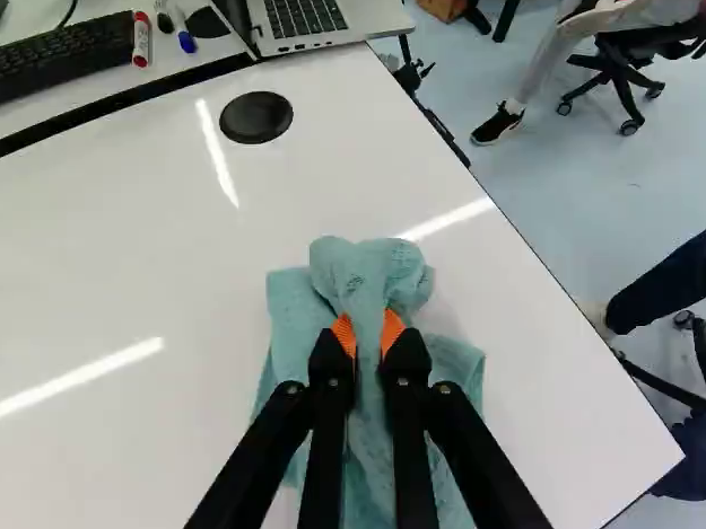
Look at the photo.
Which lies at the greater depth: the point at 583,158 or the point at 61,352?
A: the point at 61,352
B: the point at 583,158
B
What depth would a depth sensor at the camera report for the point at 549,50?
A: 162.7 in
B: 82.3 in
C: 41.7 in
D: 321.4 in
C
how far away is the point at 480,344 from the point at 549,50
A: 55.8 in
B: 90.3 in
A
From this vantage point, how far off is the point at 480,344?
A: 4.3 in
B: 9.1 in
B
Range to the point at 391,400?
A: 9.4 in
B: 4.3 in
B
